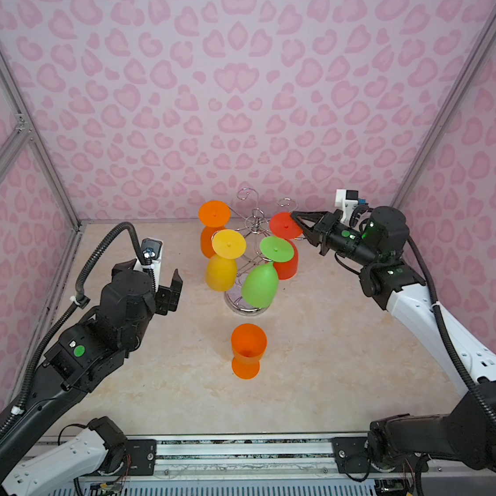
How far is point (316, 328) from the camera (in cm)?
95.6
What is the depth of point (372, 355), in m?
0.909
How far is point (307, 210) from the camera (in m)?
1.243
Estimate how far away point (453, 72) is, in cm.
86.6
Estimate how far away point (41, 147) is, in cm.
99.6
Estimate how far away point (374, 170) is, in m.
1.112
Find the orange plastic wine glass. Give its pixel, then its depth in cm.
(249, 344), 75.7 cm
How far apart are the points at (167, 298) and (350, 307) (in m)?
0.649
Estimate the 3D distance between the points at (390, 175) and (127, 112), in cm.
88.2
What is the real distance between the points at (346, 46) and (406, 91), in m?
0.223
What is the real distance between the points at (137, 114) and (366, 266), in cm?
74.4
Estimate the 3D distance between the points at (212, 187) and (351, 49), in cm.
55.9
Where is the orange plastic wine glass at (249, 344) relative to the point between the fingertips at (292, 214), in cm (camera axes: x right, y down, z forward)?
-9.4, 29.7, 2.2
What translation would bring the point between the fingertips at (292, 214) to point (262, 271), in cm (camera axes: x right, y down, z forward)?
-6.5, 12.8, 0.9
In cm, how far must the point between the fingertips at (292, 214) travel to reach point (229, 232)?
14.7
